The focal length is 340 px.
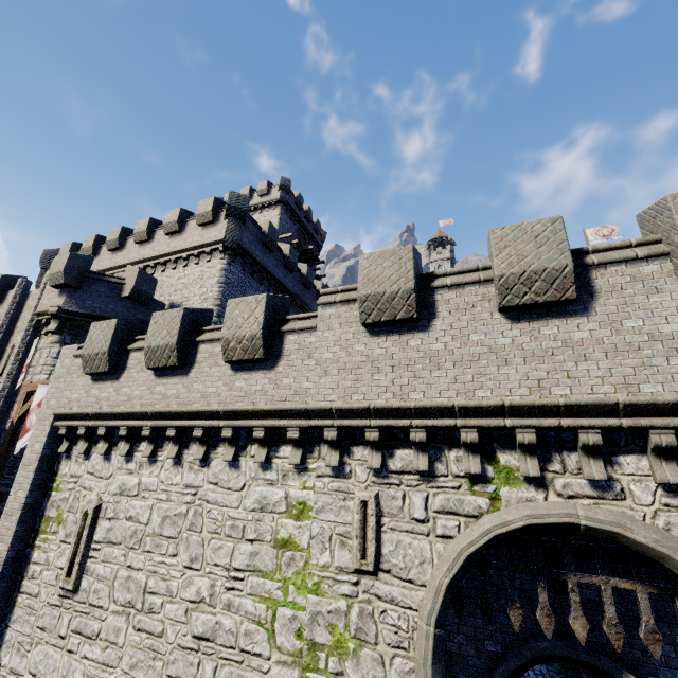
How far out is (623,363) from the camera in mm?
6031

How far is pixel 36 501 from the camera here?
1113 cm

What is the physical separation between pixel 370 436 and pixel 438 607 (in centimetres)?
317

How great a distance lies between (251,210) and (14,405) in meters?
30.7

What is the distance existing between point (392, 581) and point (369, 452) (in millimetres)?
2418

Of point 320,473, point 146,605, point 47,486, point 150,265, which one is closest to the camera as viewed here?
point 320,473

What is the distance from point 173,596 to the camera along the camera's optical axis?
831 cm

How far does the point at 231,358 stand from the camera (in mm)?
9227

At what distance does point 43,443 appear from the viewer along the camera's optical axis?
11508mm

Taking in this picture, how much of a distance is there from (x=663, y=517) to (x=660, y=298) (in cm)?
374

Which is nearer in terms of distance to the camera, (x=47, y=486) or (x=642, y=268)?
(x=642, y=268)

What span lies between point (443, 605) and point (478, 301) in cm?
587

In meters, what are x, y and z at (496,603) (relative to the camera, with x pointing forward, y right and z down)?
(7.88, 3.66, 6.15)

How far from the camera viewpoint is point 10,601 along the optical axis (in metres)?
10.3

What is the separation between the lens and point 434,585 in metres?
6.20

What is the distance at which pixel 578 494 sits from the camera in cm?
603

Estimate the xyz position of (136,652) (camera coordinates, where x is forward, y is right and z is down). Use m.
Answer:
(8.18, -4.90, 7.55)

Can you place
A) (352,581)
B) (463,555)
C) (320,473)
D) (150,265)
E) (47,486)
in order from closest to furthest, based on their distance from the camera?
(463,555) → (352,581) → (320,473) → (47,486) → (150,265)

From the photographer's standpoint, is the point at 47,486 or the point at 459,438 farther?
the point at 47,486

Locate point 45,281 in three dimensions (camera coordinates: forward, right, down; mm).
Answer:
(19703, -17086, -3356)

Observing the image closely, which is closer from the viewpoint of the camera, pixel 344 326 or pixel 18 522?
pixel 344 326

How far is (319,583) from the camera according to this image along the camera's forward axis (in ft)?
23.4

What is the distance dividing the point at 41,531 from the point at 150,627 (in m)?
5.57
